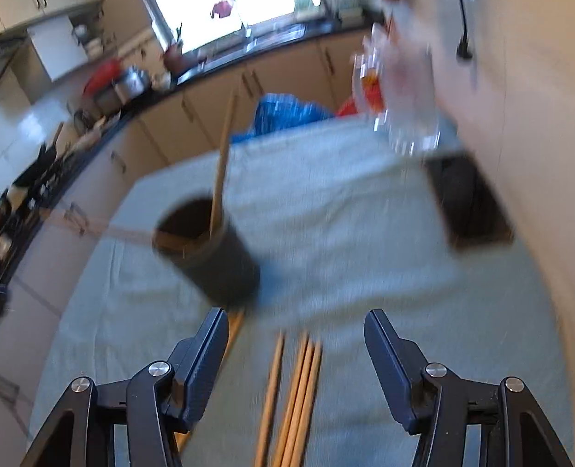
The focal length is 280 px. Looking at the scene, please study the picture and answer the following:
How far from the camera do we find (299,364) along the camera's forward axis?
0.755 ft

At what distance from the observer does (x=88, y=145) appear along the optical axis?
117.1 cm

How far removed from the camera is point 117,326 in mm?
333

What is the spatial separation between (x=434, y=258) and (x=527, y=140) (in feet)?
1.007

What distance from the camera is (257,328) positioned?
0.272 metres

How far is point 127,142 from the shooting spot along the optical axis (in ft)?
4.368

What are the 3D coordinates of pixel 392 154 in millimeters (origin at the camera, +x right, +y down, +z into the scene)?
(154, -118, 388)

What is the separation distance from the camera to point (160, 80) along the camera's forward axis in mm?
1406

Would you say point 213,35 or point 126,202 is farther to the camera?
point 213,35

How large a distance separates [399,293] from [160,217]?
1.379 feet

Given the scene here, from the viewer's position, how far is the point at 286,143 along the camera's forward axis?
502 mm

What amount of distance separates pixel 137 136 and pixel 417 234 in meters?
1.609

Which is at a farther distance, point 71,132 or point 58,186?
point 71,132

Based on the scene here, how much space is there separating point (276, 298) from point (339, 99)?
1278 mm

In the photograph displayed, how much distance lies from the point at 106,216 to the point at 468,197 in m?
1.385

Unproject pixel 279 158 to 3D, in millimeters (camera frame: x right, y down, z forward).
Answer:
(-15, -128, 476)

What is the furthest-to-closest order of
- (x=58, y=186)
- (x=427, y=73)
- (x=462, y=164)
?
1. (x=58, y=186)
2. (x=462, y=164)
3. (x=427, y=73)

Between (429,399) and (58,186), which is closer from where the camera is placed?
(429,399)

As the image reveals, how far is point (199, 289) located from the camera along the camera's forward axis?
0.284 metres

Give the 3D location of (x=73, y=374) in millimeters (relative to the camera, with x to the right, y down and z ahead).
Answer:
(-325, 208, 294)

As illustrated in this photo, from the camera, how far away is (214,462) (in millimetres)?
184

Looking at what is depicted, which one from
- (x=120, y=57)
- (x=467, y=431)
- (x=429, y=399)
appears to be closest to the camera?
(x=429, y=399)

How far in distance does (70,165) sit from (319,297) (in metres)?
1.449
